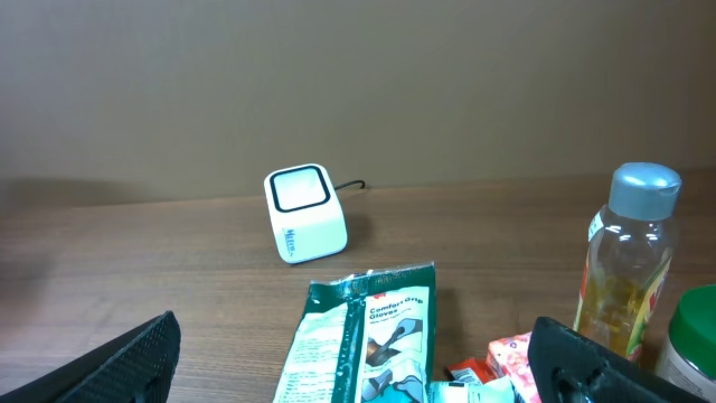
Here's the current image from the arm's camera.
The white scanner at column 304, row 206 is the goal: which vertical direction on screen gets the packet at column 359, row 359 there? Answer in JSON.

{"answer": "up"}

The packet at column 359, row 359 is fixed. To meet it, should the white scanner at column 304, row 206 go farther from the camera or closer to the camera? Reply with one of those two words. Answer in JSON.

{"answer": "closer"}

Would the white scanner at column 304, row 206 be narrow enough for fingers opened to 20 centimeters? Answer in JSON.

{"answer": true}

